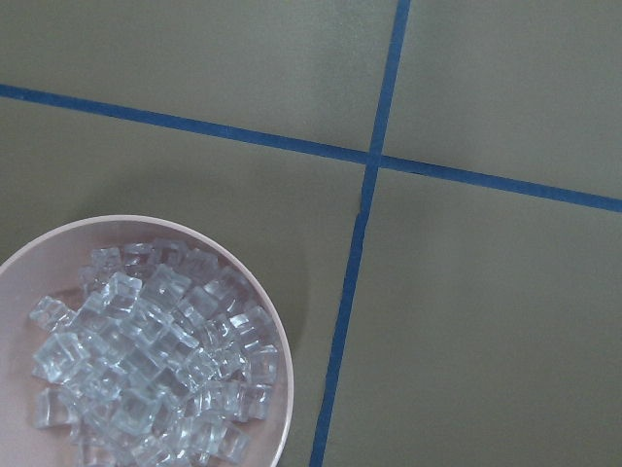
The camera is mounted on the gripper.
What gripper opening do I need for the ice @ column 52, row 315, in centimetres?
2.5cm

